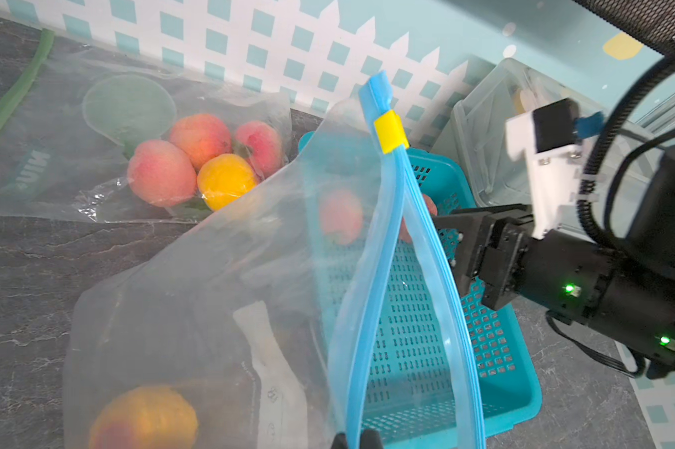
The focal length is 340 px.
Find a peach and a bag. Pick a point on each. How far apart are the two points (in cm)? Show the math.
Peach: at (162, 180), depth ≈ 36.7 cm
Bag: at (42, 161), depth ≈ 37.1 cm
Offset in the image plane ≈ 13.6 cm
Depth offset = 37.1 − 36.7 = 0.4 cm
Distance = √(offset in the image plane² + depth offset²) = √(13.6² + 0.4²) = 13.6 cm
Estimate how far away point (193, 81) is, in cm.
50.5
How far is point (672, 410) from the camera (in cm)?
62.4
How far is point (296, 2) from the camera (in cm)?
47.6
